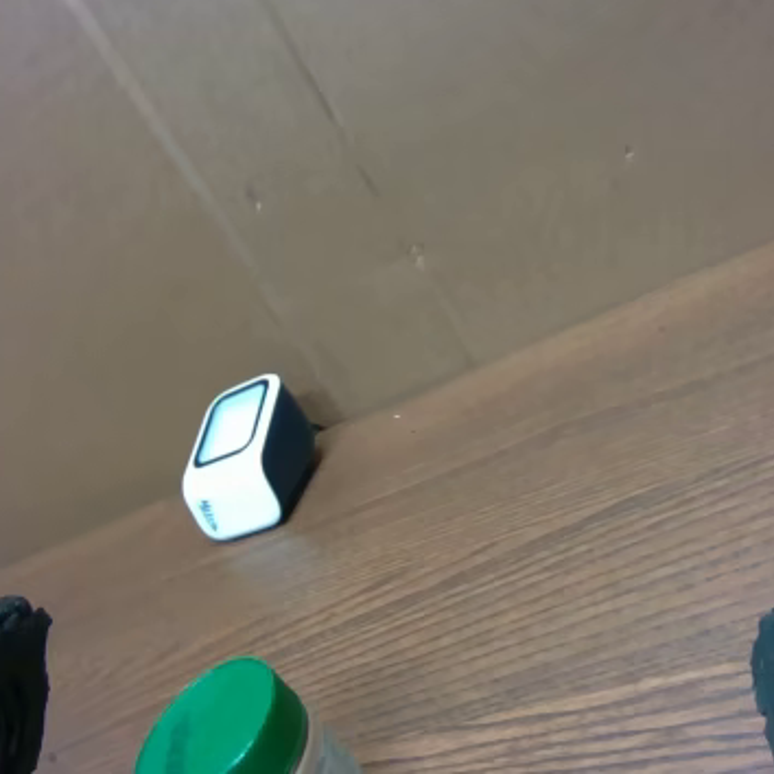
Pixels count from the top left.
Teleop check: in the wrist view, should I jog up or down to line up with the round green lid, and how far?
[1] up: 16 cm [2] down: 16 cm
2
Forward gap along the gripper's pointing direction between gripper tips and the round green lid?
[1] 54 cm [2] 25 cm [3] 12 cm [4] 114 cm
3
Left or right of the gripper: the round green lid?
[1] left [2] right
1
